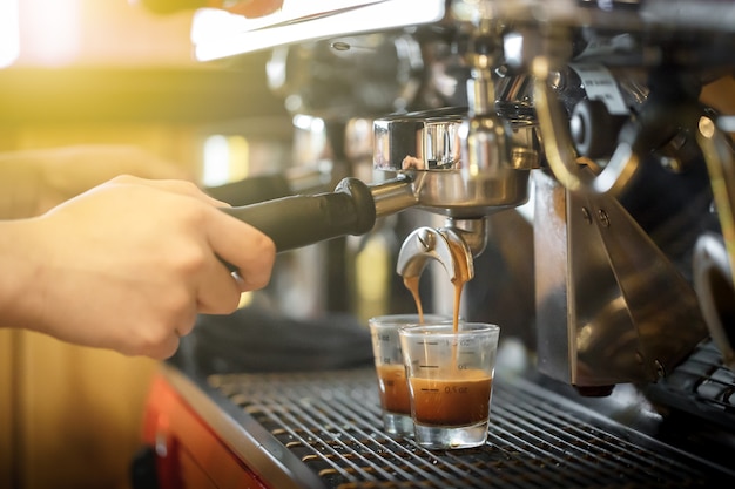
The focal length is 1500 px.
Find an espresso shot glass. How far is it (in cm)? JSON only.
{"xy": [450, 381], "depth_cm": 76.4}
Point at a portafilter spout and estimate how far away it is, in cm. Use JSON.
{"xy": [443, 251], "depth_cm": 77.6}
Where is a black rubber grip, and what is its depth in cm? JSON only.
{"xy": [312, 216], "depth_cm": 73.3}
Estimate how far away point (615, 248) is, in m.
0.783
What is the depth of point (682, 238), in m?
0.849
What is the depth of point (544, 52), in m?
0.672
